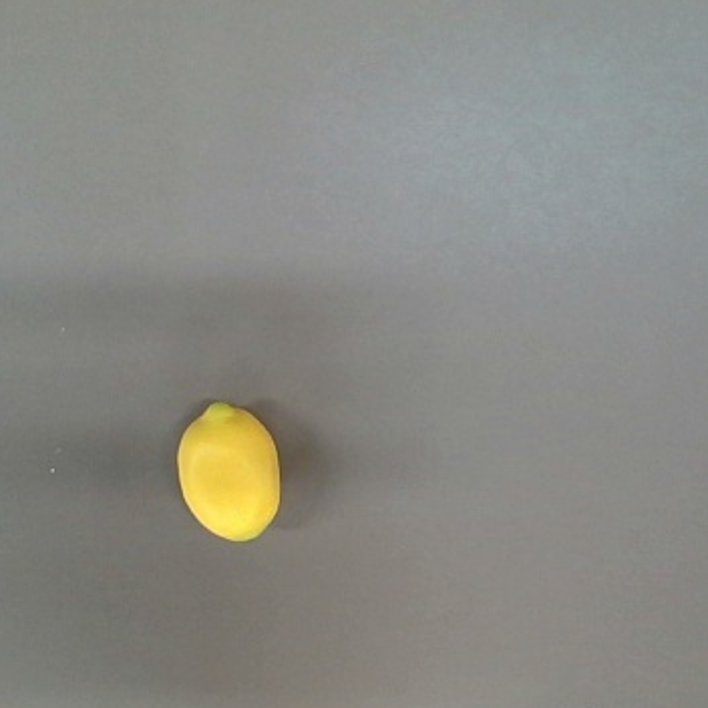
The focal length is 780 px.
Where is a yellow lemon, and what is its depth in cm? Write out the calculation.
Pixel: (230, 485)
Edges: (228, 405), (228, 538)
Apparent size = 538 - 405 = 133 px
Actual size: about 8.3 cm
Distance from the camera = focal length * actual size / apparent size = 780 * 8.3 / 133 = 48.7 cm
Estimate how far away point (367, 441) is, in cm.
51.9
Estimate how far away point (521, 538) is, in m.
0.538
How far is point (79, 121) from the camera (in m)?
0.462
